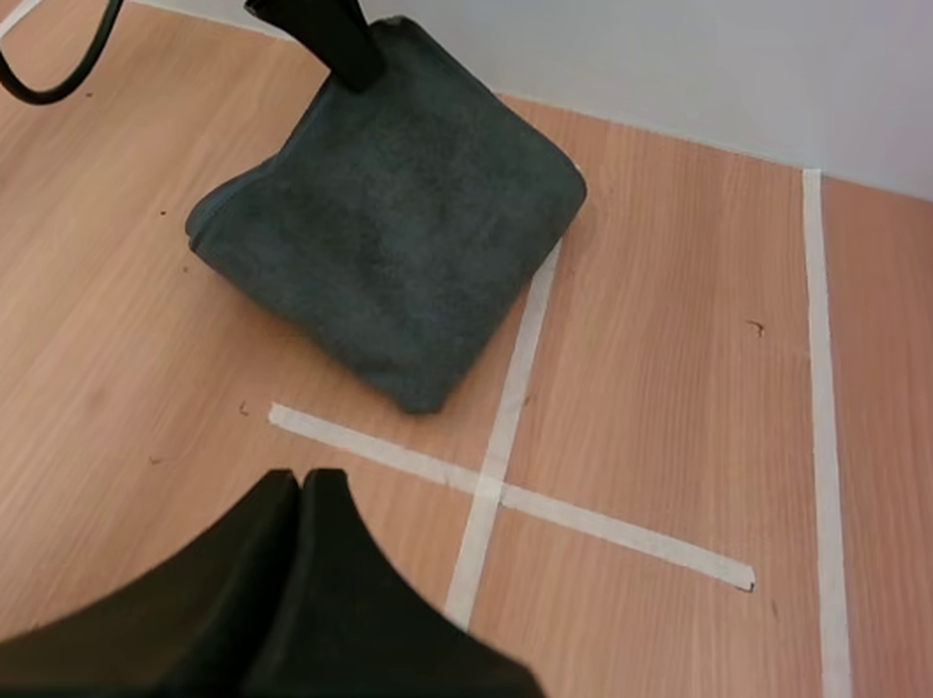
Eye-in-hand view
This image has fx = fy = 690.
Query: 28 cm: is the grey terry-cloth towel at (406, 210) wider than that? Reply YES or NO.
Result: NO
